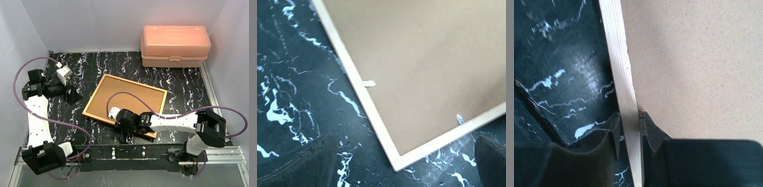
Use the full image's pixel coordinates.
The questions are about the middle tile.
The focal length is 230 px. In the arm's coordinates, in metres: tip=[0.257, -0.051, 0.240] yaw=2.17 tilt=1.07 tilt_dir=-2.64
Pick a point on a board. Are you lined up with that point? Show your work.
Board: pixel (443, 49)
Going straight down, the gripper lands at: (382, 147)
Gap right in the picture ≈ 0.100 m
Gap up in the picture ≈ 0.166 m
Picture right, in the arm's axes = (cos(yaw), sin(yaw)) = (cos(2.17), sin(2.17)) = (-0.564, 0.826)
Picture up, in the arm's axes = (-sin(yaw), cos(yaw)) = (-0.826, -0.564)
Move = gap right · picture right + gap up · picture up = 0.100 · (-0.564, 0.826) + 0.166 · (-0.826, -0.564) = (-0.194, -0.011) m
Goal = tip + move = (0.257, -0.051) + (-0.194, -0.011) = (0.063, -0.062) m
Length of the move = √((-0.194)² + (-0.011)²) = 0.194 m
Lined up (within 0.02 m)? 0.194 ≥ 0.02, so no
